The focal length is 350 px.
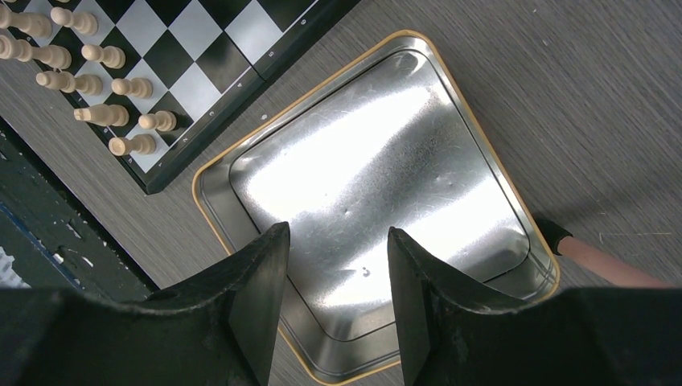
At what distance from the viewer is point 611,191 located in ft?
0.794

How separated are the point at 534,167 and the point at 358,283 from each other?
0.160 m

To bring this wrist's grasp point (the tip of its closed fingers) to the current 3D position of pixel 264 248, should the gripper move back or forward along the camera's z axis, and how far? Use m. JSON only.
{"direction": "back", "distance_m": 0.037}

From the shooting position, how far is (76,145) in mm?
314

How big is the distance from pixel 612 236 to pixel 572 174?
2.15 inches

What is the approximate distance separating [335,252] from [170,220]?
0.503 ft

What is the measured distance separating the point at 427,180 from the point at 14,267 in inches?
16.34

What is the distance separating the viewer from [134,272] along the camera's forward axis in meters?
0.331

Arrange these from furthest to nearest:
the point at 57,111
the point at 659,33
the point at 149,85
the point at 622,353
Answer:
1. the point at 57,111
2. the point at 149,85
3. the point at 659,33
4. the point at 622,353

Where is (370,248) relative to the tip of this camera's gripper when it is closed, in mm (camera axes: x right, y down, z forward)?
(25, 26, 129)

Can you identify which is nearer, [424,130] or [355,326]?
[424,130]

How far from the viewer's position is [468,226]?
262 millimetres

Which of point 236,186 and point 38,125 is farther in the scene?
point 38,125

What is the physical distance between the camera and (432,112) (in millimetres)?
251

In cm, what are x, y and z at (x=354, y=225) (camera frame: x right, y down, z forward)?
(0.9, 2.5, 27.7)

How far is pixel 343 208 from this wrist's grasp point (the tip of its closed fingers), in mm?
127

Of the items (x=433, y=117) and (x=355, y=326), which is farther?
(x=355, y=326)

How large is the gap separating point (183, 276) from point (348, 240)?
0.162 m

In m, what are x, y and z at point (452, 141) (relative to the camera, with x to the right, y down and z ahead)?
(0.079, -0.039, 0.252)

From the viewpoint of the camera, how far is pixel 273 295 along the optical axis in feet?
0.388

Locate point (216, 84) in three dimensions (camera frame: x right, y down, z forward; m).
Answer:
(-0.095, -0.083, 0.261)

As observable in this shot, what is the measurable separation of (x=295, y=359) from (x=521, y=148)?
10.31 inches

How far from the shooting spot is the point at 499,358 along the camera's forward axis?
5.1 cm

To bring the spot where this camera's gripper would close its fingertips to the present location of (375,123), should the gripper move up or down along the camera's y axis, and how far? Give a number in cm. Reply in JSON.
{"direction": "up", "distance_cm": 6.9}

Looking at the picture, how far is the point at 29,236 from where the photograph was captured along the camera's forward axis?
1.117 ft

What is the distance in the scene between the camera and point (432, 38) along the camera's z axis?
24.3 cm

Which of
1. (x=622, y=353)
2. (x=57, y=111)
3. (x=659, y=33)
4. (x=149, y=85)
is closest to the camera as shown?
(x=622, y=353)
